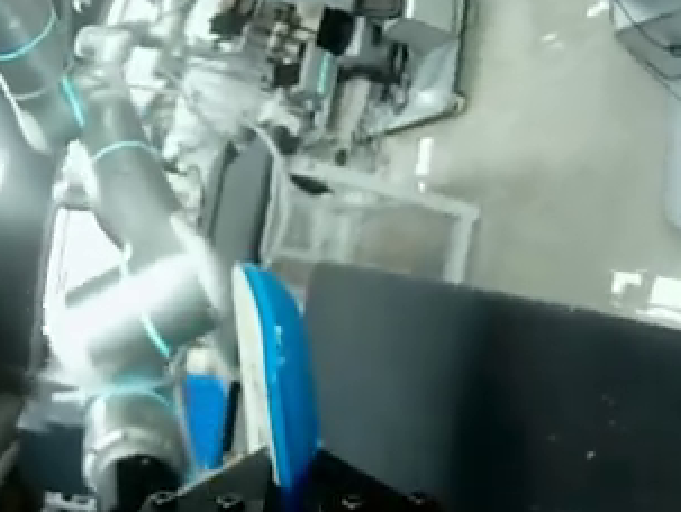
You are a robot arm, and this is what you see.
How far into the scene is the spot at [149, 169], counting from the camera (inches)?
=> 18.0 inches
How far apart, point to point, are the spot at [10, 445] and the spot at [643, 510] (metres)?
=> 5.668 metres
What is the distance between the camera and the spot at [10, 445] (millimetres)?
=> 3970 millimetres
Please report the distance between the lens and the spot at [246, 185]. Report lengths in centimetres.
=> 161.6 centimetres
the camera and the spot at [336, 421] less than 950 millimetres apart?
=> Yes
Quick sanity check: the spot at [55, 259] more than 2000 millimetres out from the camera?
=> Yes
